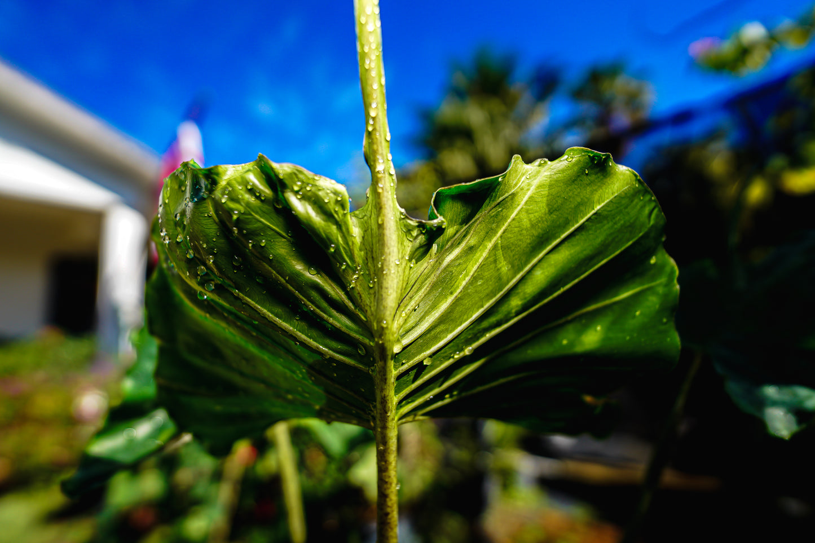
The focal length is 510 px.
Measured in 3D, the distance from the green leaf at <461, 294> to the background leaf at <126, 425> is 11 inches.
The background leaf at <126, 425> appears at a camera distance of 15 inches.
